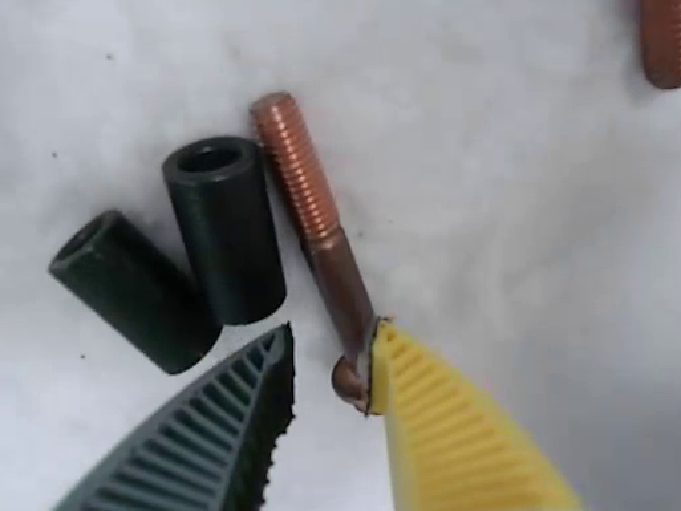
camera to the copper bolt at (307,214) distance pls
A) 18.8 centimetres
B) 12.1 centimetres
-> B)
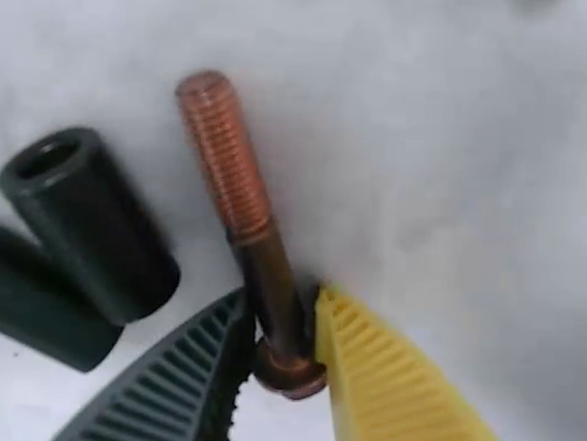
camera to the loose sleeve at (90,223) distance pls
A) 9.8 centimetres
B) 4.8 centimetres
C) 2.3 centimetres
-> A)
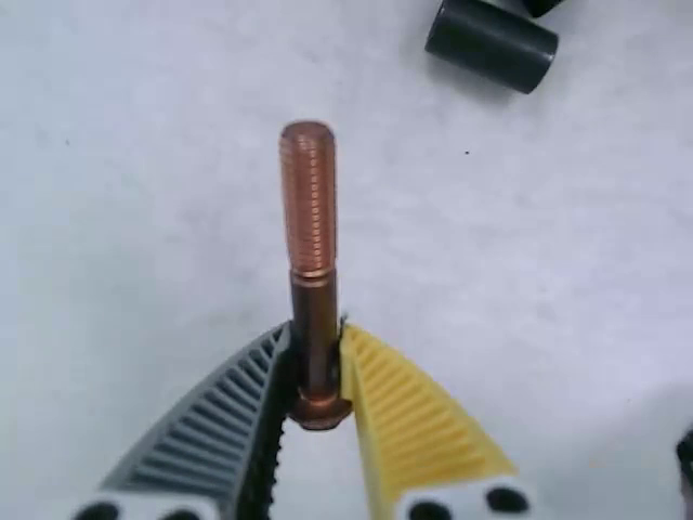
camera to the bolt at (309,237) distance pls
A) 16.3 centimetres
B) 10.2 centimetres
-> B)
